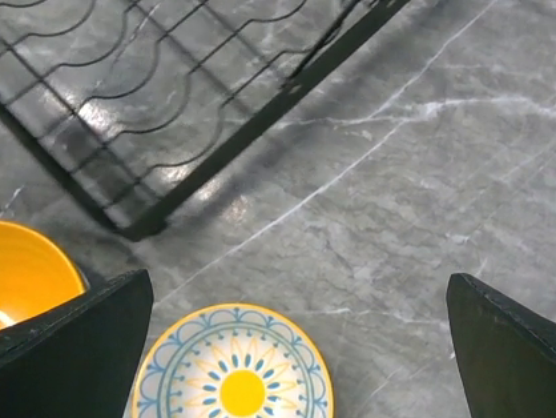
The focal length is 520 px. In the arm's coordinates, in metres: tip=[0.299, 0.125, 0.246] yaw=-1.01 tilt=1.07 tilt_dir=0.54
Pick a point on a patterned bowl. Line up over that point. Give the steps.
Patterned bowl: pixel (232, 394)
Spot straight below the gripper: (301, 307)
Offset right in the image ≈ -0.048 m
Offset up in the image ≈ -0.060 m
Image right, in the arm's axes = (cos(yaw), sin(yaw)) = (cos(-1.01), sin(-1.01)) = (0.532, -0.847)
Image up, in the arm's axes = (-sin(yaw), cos(yaw)) = (0.847, 0.532)
Move = offset right × image right + offset up × image up = -0.048 × (0.532, -0.847) + (-0.060) × (0.847, 0.532) = (-0.076, 0.009) m
Target = tip + move = (0.299, 0.125) + (-0.076, 0.009) = (0.223, 0.134) m
Length of the move = √((-0.076)² + 0.009²) = 0.077 m
Lined up before moving (within 0.02 m)? 0.077 ≥ 0.02, so no
